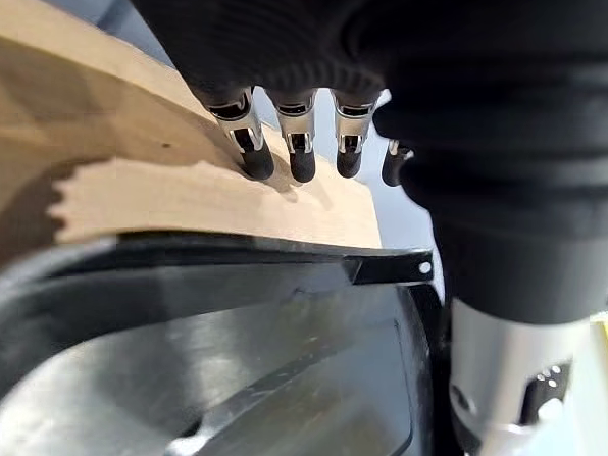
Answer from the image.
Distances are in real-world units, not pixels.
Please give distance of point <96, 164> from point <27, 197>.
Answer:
21 mm
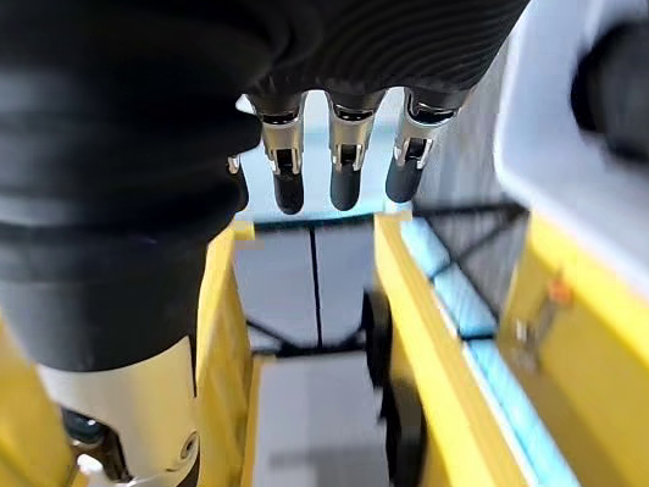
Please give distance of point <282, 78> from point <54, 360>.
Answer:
68 mm
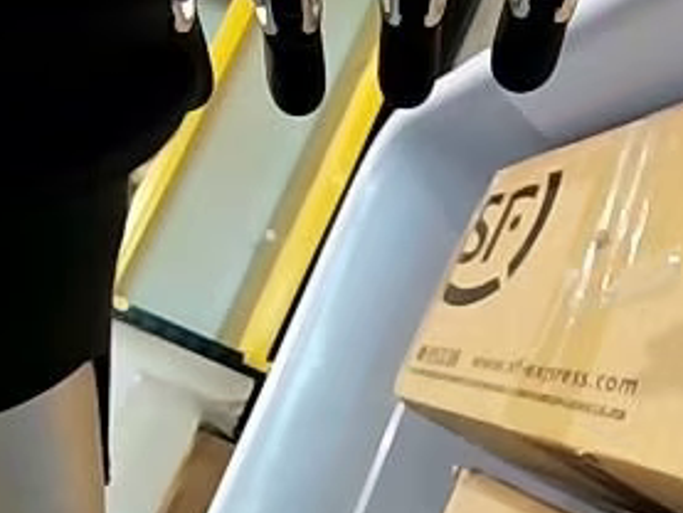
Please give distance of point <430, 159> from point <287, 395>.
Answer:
161 mm
